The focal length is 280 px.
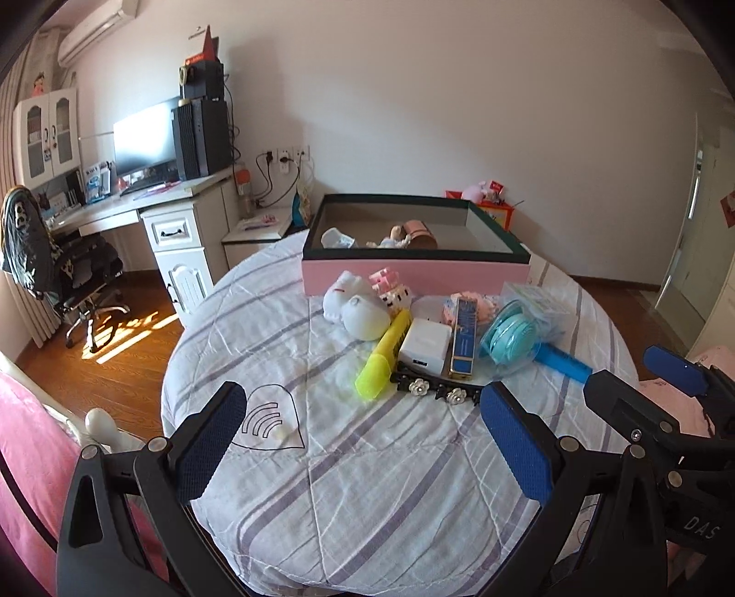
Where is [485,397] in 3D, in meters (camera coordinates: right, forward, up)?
(0.051, 0.103, -0.039)

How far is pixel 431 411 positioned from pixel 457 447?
0.037m

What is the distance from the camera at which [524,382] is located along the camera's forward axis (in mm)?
221

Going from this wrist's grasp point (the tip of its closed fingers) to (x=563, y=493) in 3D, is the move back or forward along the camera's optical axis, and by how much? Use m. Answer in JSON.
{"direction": "back", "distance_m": 0.088}

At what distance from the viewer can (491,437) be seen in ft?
0.584

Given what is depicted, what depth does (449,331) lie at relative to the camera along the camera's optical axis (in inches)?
9.94

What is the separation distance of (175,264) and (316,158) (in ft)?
2.864

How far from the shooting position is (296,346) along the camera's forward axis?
10.12 inches

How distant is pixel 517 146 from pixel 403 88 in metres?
0.708

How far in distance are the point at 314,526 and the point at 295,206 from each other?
1.326 metres

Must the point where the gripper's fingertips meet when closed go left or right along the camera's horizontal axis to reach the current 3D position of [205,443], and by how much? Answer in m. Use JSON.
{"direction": "left", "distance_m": 0.050}

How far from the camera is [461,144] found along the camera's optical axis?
1.266m

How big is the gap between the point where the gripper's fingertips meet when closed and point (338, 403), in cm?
9.0

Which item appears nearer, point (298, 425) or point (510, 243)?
point (298, 425)

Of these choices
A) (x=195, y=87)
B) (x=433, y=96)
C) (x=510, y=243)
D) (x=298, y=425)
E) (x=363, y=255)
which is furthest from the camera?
(x=433, y=96)

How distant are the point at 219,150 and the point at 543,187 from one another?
1813 mm

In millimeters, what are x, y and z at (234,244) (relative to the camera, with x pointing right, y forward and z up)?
(-579, 1181, 261)

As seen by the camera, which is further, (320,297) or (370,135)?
(370,135)

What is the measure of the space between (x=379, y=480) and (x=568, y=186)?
1.961 m

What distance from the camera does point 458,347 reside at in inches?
9.30

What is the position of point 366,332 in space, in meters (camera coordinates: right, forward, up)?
(0.005, 0.250, -0.027)

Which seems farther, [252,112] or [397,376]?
[252,112]

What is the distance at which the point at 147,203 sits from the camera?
0.880 m

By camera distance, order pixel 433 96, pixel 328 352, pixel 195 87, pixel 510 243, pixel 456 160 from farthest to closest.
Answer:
1. pixel 456 160
2. pixel 433 96
3. pixel 195 87
4. pixel 510 243
5. pixel 328 352

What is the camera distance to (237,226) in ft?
4.141

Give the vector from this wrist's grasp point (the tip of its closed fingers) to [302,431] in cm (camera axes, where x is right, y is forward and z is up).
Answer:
(-4.2, 5.5, -5.9)

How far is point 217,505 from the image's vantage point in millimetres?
133
